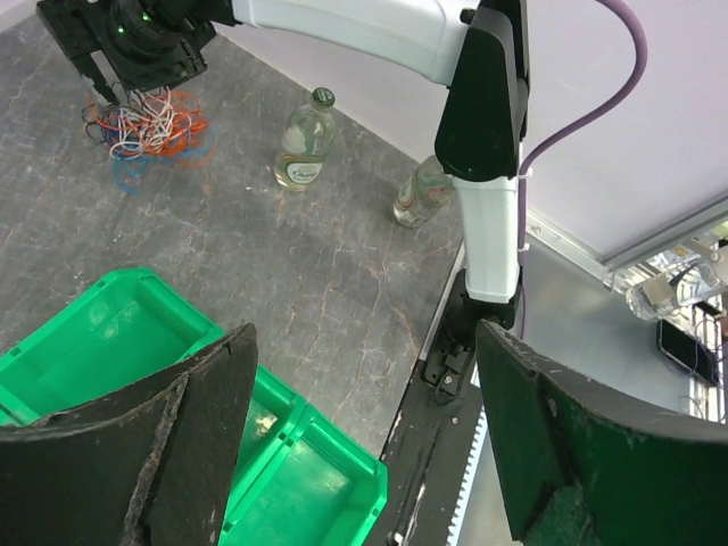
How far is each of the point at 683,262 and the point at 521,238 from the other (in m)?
0.46

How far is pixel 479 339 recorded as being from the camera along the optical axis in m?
0.14

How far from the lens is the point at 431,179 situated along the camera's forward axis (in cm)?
62.2

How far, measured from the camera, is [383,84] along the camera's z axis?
74.0cm

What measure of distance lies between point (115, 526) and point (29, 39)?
2.515ft

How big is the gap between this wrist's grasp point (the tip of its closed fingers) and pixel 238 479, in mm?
340

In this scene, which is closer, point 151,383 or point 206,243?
point 151,383

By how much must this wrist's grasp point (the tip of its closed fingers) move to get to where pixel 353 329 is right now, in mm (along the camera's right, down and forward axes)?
(-22, 55, 456)

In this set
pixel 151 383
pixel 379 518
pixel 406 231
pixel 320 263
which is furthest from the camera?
pixel 406 231

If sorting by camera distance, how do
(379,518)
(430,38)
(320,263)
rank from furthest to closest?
(320,263)
(379,518)
(430,38)

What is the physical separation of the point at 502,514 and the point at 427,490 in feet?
0.37

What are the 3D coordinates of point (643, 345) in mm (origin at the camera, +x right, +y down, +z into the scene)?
(495, 130, 804)

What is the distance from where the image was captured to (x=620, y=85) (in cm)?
60.5

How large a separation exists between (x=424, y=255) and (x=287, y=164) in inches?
9.94

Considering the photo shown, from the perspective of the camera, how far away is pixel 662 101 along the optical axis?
60.0cm

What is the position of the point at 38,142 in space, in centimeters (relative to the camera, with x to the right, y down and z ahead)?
(-41.3, -16.3, 54.7)

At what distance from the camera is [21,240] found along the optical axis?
0.50 meters

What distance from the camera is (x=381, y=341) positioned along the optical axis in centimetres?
61.4

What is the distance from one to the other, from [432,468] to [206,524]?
20.24 inches

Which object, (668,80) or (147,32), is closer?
(147,32)

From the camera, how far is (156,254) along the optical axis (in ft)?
1.79

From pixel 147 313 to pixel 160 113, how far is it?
280 millimetres

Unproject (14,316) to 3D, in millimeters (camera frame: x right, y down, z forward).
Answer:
(-375, 45, 464)

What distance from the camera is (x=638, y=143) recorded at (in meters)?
0.66

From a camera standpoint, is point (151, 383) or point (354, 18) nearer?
point (151, 383)

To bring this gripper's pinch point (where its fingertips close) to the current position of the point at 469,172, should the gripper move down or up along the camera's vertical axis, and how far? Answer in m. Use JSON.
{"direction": "up", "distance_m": 0.105}

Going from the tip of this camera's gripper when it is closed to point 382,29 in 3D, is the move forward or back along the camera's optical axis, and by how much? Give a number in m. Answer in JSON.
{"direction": "forward", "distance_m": 0.168}
